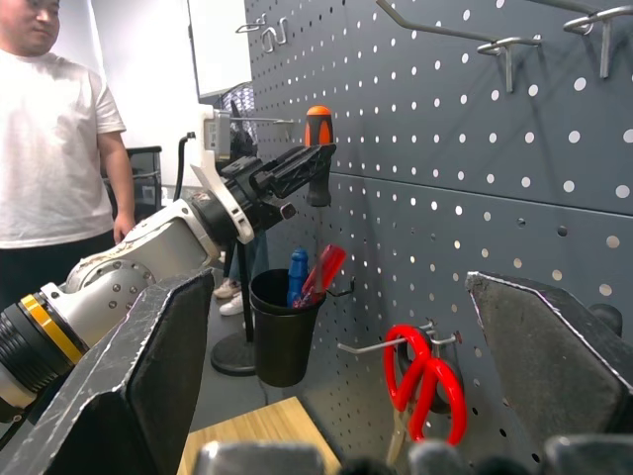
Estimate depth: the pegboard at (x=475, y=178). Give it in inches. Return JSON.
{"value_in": 10.1}
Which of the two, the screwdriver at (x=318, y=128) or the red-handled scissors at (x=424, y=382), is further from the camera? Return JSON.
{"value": "screwdriver"}
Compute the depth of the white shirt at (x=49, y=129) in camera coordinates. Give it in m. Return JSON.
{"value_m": 1.037}
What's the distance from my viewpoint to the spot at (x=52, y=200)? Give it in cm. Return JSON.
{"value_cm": 106.6}
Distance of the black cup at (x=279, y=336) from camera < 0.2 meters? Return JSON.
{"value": false}
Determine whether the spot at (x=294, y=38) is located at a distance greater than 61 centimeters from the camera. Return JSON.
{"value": false}
